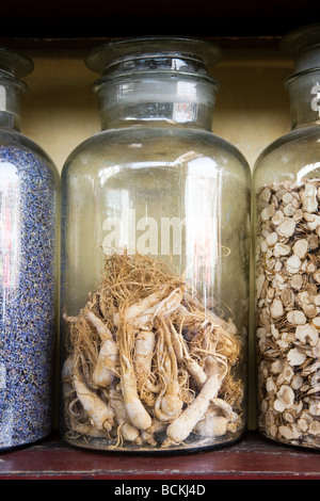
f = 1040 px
1. What's the depth of the glass jar at (154,258) in this frame in mm?
roughly 937mm
2. How far does the jar neck at (156,100) lie from the point of view of this shot in mm?
roughly 978mm
3. Give me the width of the glass jar at (154,258), please. (Unit: mm)
roughly 166mm
4. Of the jar neck at (156,100) and the glass jar at (154,258), name the bigger one.
the glass jar
